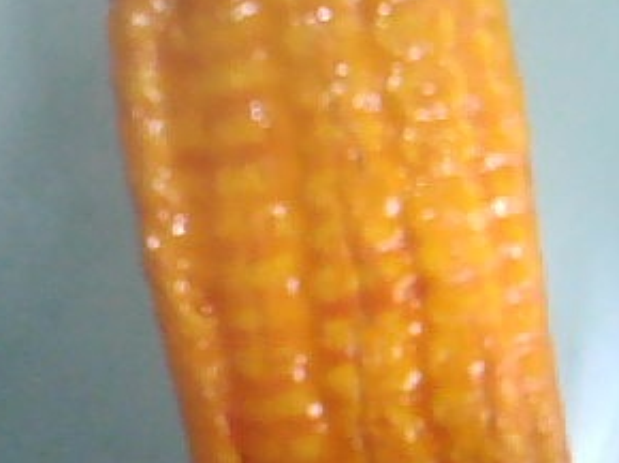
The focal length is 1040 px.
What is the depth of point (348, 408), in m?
0.090
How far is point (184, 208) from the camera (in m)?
0.089
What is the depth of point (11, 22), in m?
0.130
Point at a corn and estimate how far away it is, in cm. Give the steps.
Position in the image: (319, 86)
Opposite edges: (182, 408), (552, 359)
Size in the image = sqrt((552 - 182)^2 + (408 - 359)^2) = 373 px
Actual size ≈ 3.3 cm
Distance = focal length * actual size / size in the image = 1040 * 3.3 / 373 = 9.2 cm
